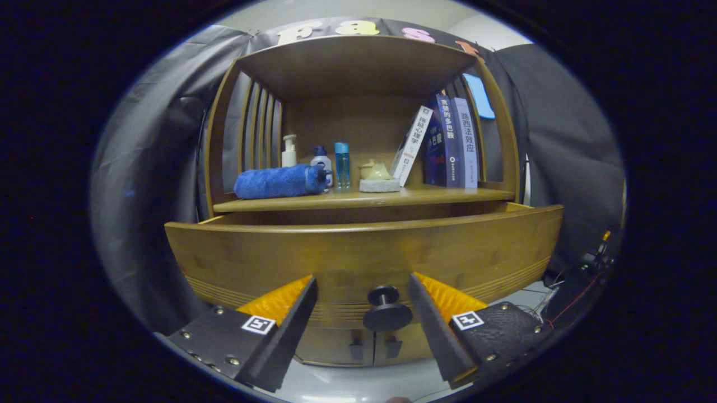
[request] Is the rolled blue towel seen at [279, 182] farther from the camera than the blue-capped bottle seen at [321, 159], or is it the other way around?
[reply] blue-capped bottle
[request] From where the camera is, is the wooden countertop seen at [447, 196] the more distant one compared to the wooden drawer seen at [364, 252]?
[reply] yes
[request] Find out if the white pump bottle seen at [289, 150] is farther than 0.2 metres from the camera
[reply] yes
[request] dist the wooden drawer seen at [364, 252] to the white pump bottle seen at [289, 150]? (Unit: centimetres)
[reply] 46
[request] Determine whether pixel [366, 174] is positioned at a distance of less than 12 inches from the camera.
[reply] no
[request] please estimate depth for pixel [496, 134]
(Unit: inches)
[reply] 24
